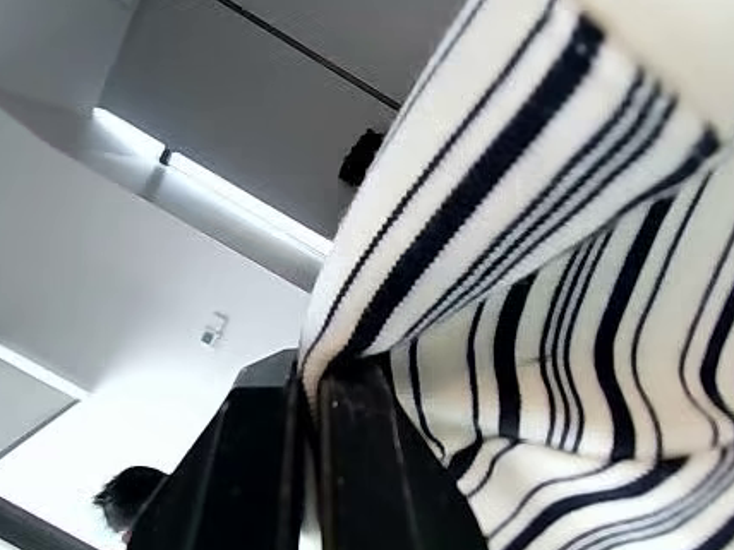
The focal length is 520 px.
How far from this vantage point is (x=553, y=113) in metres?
0.07

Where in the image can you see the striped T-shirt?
[599, 329]

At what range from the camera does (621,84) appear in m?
0.08

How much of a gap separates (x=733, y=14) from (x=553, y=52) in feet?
0.10

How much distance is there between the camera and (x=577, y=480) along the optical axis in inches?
3.98

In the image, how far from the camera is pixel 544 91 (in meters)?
0.07

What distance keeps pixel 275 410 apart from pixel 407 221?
30 mm

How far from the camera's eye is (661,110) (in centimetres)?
8.0

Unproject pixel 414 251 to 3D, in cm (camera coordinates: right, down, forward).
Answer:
(0.6, -0.3, 6.9)

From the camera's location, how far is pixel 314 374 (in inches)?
2.98

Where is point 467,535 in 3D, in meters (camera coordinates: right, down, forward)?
(0.011, 0.029, 0.057)

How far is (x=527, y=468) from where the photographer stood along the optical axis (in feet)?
0.34

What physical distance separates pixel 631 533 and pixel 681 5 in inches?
3.41

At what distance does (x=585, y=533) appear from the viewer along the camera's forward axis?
0.10 metres
